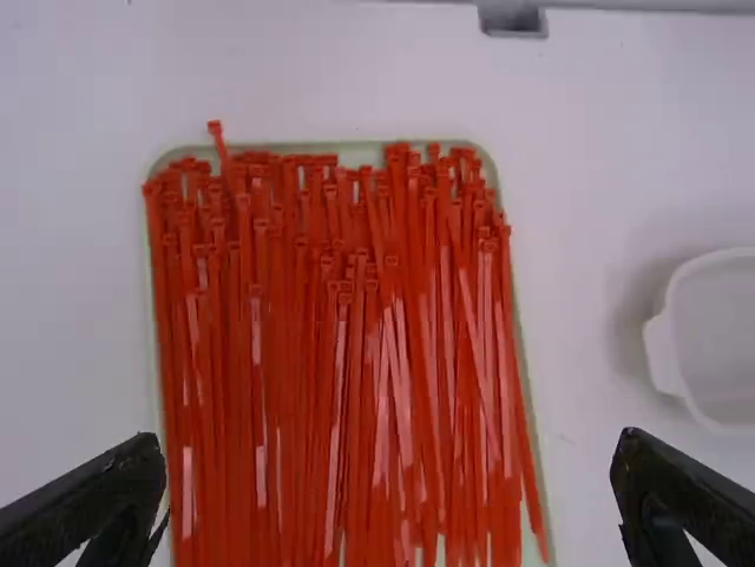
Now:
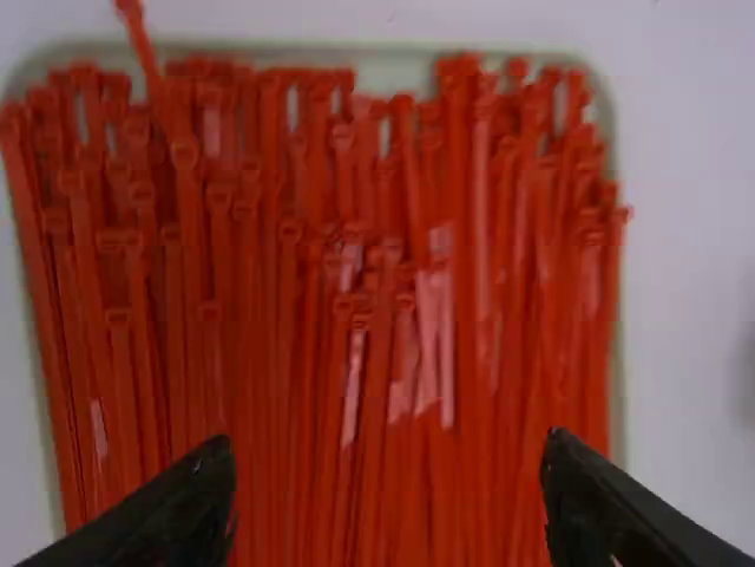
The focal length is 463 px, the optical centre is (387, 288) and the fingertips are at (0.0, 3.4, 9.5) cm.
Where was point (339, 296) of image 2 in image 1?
[331, 281]
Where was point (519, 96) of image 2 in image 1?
[436, 164]
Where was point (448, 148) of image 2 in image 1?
[393, 195]
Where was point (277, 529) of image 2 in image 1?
[295, 425]
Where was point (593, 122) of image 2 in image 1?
[484, 177]
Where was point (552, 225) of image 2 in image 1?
[462, 238]
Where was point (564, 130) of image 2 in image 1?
[465, 182]
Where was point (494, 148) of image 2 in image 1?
[421, 193]
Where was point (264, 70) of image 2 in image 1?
[286, 156]
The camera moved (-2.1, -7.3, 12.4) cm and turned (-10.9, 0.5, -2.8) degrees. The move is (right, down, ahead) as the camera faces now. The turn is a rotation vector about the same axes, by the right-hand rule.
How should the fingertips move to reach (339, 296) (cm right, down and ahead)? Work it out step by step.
In image 1: (331, 281)
Lens distortion: small
With the camera's turn undone = (331, 281) rotated by (10.9, -0.5, 2.8) degrees = (328, 189)
Disparity in y = 189 - 296 = -107 px
Pixels from centre = 189 - 288 = -99 px
Depth = (focal length * move down - pixels from centre * move ahead) / disparity = (463 * (-7.3) - (-99) * 12.4) / (-107) = (-3379.9 - (-1227.6)) / (-107) = -2152.3 / (-107) = 20.1 cm
Right of the camera = (x - centre x) * depth / focal length = (339 - 387) * 20.1 / 463 = -2.1 cm
Down from the camera = (y - centre y) * depth / focal length = (296 - 288) * 20.1 / 463 = 0.3 cm
Offset = (right, down, depth) - fingertips = (-2.1, 0.3, 20.1) - (0.0, 3.4, 9.5) = (-2.1, -3.1, 10.6) cm
Would the fingertips close on that exact spot? no
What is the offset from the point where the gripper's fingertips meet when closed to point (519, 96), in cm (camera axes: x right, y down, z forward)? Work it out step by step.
In image 1: (436, 164)
Lens distortion: small
With the camera's turn undone = (436, 164) rotated by (10.9, -0.5, 2.8) degrees = (444, 66)
Disparity in x = 444 - 519 = -75 px
Pixels from centre = 444 - 387 = 57 px
Depth = (focal length * move right - pixels from centre * move ahead) / disparity = (463 * (-2.1) - 57 * 12.4) / (-75) = (-972.3 - 706.8) / (-75) = -1679.1 / (-75) = 22.4 cm
Right of the camera: about 6.5 cm
Down from the camera: about -9.4 cm
Offset = (right, down, depth) - fingertips = (6.5, -9.4, 22.4) - (0.0, 3.4, 9.5) = (6.5, -12.8, 12.9) cm
Would the fingertips close on that exact spot? no
